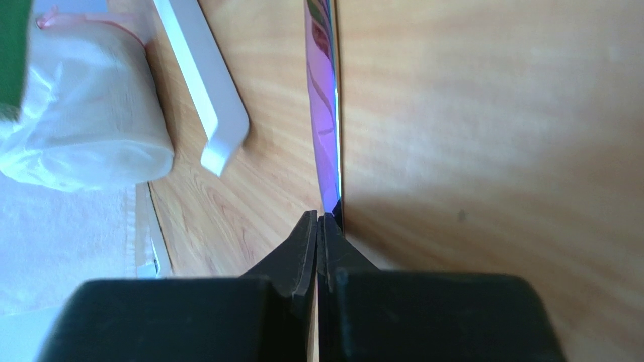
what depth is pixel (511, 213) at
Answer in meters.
Approximately 0.085 m.
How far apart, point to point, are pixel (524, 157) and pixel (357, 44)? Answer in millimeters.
Straight line: 66 mm.
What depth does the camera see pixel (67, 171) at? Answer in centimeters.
I'd say 31.3 cm.
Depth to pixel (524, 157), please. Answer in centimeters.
Maybe 8.0 cm.
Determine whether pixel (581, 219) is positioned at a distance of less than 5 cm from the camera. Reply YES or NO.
NO
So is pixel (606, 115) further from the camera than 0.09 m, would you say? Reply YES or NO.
NO
